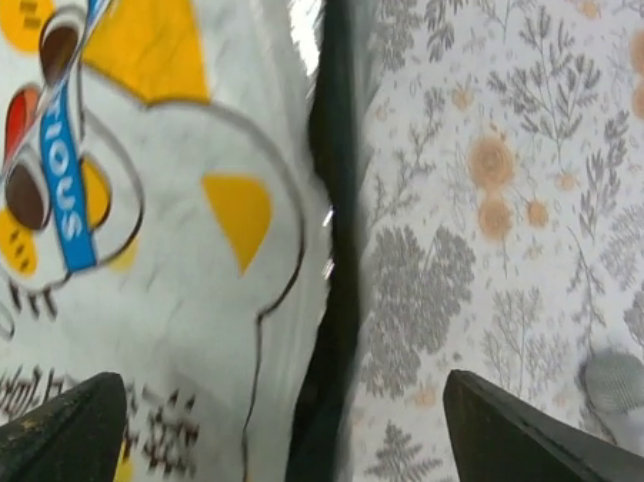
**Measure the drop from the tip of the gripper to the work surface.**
251 mm

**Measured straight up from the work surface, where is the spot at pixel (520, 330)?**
0 mm

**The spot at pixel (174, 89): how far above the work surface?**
249 mm

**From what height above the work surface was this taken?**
393 mm

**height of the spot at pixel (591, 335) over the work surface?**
0 mm

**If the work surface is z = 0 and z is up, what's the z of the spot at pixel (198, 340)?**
237 mm

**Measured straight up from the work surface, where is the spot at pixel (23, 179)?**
189 mm

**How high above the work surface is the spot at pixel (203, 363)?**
238 mm

